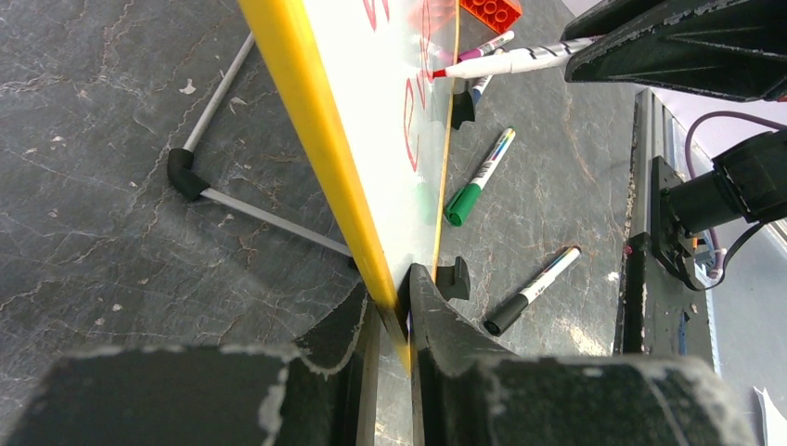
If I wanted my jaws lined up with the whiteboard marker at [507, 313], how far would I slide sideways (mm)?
Best guess: 73 millimeters right.
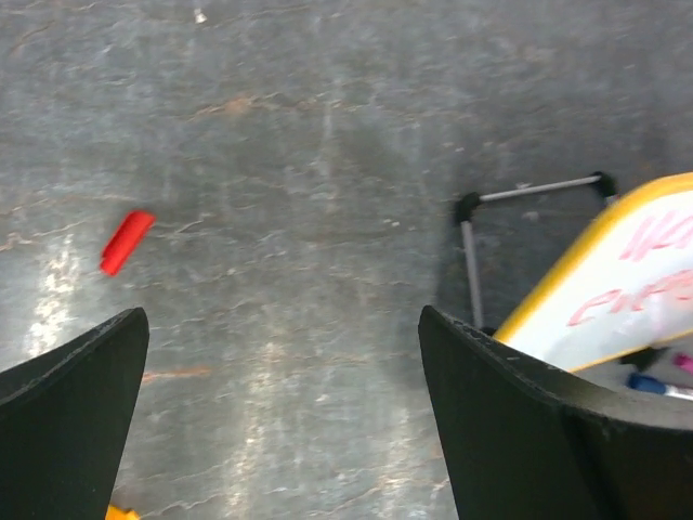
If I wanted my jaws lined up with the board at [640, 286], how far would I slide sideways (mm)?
Best guess: 192 millimeters right.
